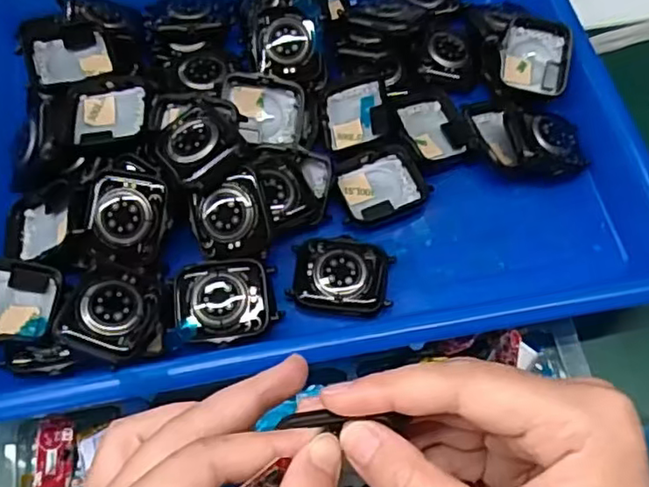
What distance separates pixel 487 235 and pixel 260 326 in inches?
4.74

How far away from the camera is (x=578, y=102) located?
0.330 meters

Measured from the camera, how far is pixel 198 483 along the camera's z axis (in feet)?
0.580

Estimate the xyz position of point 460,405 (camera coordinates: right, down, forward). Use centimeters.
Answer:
(3.9, 4.7, 18.2)

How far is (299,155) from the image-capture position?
11.99 inches

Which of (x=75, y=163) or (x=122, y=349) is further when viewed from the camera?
(x=75, y=163)

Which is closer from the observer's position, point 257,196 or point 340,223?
point 257,196

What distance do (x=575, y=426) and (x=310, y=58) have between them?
228 mm

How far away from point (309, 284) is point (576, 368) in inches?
5.01

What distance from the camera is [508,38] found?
343mm

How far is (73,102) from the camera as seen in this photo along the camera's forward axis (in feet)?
0.997

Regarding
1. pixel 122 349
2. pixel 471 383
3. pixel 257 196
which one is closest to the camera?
pixel 471 383

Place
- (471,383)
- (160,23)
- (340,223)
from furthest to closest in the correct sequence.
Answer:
1. (160,23)
2. (340,223)
3. (471,383)

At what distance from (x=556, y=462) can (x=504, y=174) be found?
175mm

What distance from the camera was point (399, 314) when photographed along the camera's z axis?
0.287 meters

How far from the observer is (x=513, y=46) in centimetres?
34.2

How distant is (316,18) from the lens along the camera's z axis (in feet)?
1.099

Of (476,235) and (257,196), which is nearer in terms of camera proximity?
(257,196)

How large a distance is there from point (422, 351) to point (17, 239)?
0.193 meters

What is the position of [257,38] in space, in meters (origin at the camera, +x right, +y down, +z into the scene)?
(-0.036, -0.108, 0.331)

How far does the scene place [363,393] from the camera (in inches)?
7.44

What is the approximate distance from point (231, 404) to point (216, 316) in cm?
6.2

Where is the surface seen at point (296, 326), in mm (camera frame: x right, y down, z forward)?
(-12, 37, 280)
